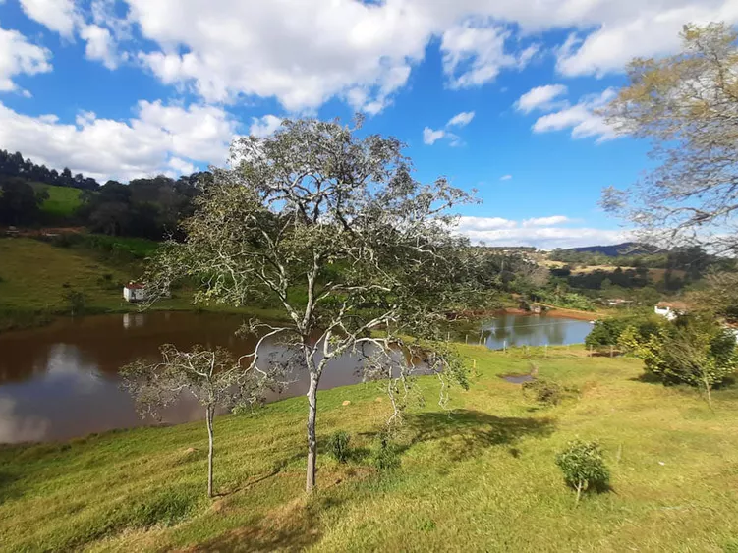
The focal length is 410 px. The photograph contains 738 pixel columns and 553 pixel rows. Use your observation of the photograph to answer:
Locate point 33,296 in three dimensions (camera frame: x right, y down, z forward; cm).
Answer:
(-3563, 206, 4116)

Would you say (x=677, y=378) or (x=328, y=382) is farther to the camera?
(x=328, y=382)

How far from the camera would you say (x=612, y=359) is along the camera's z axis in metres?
32.1

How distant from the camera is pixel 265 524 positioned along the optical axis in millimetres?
8426

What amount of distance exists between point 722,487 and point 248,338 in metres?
34.4

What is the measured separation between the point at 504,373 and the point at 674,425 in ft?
50.1

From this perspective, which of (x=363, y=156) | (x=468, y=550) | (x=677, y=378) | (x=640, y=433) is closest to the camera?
(x=468, y=550)

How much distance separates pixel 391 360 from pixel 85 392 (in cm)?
2011

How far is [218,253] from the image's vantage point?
369 inches

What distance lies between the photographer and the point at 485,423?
52.5 feet

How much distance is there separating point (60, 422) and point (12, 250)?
51743mm

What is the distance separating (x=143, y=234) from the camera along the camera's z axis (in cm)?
7481

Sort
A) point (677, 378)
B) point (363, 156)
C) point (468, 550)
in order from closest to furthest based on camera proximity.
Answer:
1. point (468, 550)
2. point (363, 156)
3. point (677, 378)

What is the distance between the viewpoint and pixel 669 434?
41.6 feet

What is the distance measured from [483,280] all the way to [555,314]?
77.8 meters

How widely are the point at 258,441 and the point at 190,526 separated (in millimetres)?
5865

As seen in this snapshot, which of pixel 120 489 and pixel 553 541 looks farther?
pixel 120 489

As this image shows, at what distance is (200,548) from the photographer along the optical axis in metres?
7.64

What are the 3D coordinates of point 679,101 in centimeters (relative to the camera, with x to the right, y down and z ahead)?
(681, -387, 942)

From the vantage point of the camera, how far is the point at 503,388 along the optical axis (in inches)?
945

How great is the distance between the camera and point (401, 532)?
7873mm

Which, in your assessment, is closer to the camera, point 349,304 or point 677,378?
point 349,304

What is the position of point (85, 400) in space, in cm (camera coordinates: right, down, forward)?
(-1470, 640, 2025)
